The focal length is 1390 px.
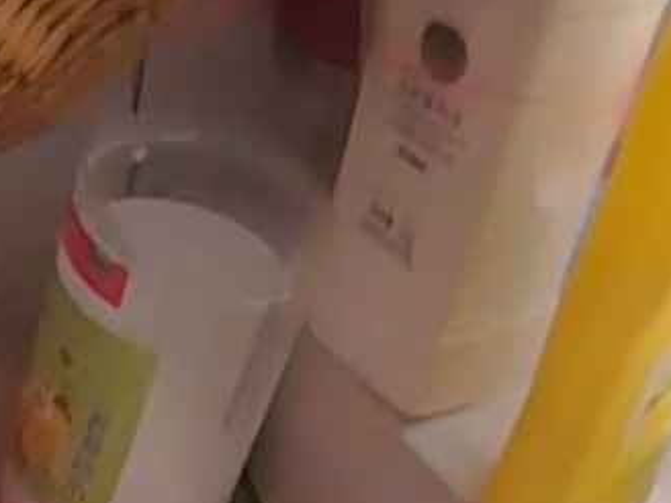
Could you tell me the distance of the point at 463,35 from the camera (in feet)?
1.605

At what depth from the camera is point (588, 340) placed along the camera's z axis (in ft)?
1.536

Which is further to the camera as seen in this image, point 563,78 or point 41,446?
point 41,446

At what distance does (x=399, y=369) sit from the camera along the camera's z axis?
540 millimetres

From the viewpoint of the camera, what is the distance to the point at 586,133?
0.507 m

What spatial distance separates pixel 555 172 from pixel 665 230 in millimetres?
75

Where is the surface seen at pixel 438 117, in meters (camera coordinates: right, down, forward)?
(0.037, -0.048, 0.505)

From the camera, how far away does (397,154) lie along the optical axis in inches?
20.33

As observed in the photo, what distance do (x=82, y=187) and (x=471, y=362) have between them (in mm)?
166

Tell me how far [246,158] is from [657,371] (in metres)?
0.189

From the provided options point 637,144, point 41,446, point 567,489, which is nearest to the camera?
point 637,144

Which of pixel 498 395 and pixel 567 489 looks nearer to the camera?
pixel 567 489

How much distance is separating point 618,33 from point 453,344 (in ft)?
0.435

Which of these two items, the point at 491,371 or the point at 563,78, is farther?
the point at 491,371

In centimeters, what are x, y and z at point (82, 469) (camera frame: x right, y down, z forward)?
(-9.8, 8.5, 53.9)

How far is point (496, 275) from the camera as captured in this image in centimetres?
52.7

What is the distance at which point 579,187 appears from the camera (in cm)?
52.2

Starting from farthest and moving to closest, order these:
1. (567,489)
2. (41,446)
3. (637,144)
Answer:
(41,446)
(567,489)
(637,144)

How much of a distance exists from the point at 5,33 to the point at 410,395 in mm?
207

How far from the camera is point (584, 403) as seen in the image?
47.7cm

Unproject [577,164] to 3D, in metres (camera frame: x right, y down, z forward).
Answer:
(0.088, -0.032, 0.514)

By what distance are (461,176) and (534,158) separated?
0.027 m

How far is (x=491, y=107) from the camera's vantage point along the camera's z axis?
48.4 centimetres
